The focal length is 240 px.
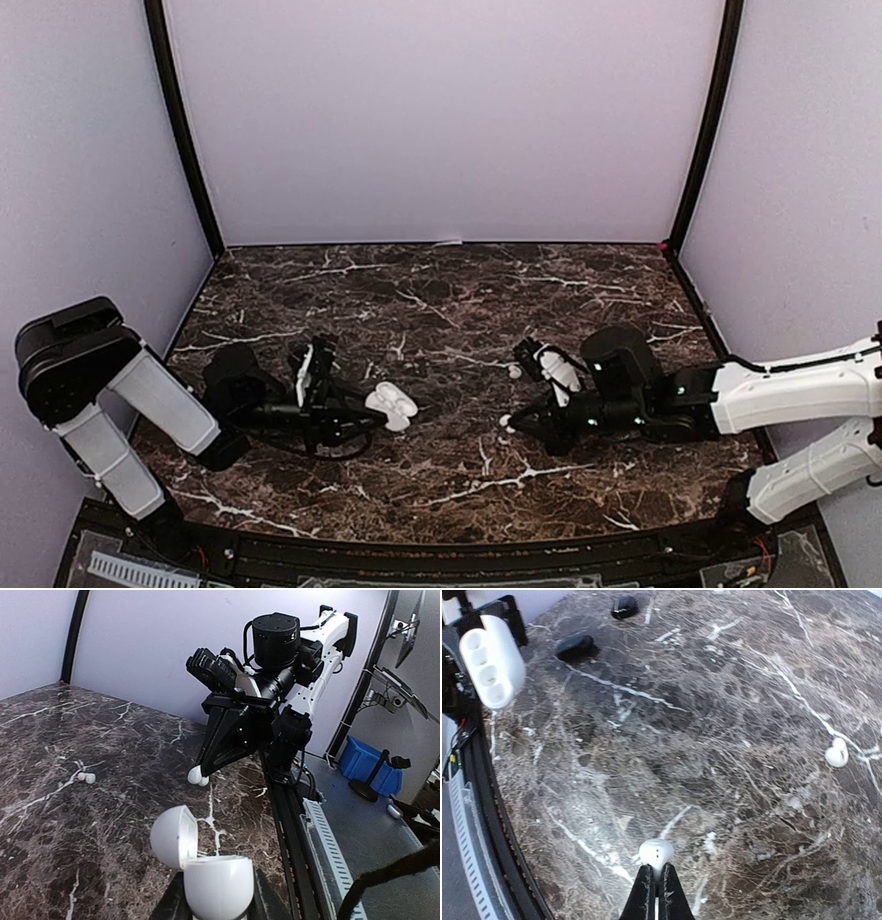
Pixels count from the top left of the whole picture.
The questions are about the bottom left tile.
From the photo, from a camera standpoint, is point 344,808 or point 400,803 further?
point 400,803

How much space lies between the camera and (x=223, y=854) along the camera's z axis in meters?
0.286

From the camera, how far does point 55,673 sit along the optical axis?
0.670 metres

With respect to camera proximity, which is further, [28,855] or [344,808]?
[344,808]

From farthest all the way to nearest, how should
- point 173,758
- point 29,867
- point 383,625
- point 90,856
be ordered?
point 383,625 > point 173,758 > point 90,856 > point 29,867

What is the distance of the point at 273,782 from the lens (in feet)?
1.658

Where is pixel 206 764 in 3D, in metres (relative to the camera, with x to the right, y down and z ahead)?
(-0.008, 0.009, 0.260)

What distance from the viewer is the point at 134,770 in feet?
1.274

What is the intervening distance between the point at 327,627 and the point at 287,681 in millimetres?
203

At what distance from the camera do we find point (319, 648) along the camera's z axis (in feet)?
1.067

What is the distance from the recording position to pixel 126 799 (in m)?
0.319

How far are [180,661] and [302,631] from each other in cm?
43.9

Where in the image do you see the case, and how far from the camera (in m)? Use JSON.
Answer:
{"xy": [210, 884], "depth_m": 0.064}

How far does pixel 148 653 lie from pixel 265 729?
0.589 m

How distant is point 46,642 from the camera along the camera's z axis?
1.830 feet

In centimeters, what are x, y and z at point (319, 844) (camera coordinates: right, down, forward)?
(17.8, 15.0, 35.3)

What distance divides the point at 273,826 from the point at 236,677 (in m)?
0.248

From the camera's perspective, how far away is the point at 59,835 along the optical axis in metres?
0.220
